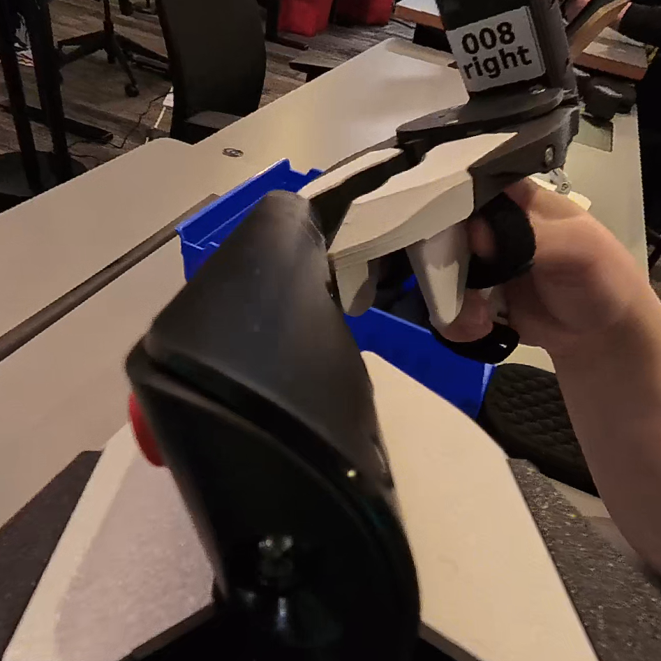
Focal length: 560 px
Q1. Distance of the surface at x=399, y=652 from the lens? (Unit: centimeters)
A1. Around 5.6 cm.

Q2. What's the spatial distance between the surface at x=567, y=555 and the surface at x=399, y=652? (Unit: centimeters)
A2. Around 3.2 cm.

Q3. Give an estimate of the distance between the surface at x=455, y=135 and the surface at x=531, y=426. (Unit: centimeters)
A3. Around 32.6 cm.

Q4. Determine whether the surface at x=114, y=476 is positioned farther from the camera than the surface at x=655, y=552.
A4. No.

